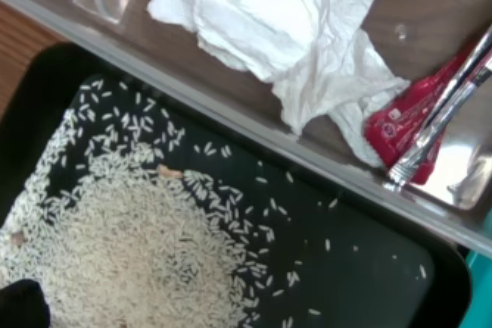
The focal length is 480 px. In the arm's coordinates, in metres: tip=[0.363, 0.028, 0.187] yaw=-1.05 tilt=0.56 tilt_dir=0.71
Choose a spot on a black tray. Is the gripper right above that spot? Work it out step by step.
Black tray: at (363, 283)
Where the gripper would land: (313, 227)
Offset right in the image ≈ 0.029 m
Offset up in the image ≈ -0.032 m
Image right, in the arm's axes = (cos(yaw), sin(yaw)) = (cos(-1.05), sin(-1.05)) = (0.498, -0.867)
Image up, in the arm's axes = (-sin(yaw), cos(yaw)) = (0.867, 0.498)
Move = offset right × image right + offset up × image up = 0.029 × (0.498, -0.867) + (-0.032) × (0.867, 0.498) = (-0.013, -0.041) m
Target = tip + move = (0.363, 0.028) + (-0.013, -0.041) = (0.350, -0.013) m
Distance to move = √((-0.013)² + (-0.041)²) = 0.043 m
Lined up (within 0.02 m)? 0.043 ≥ 0.02, so no
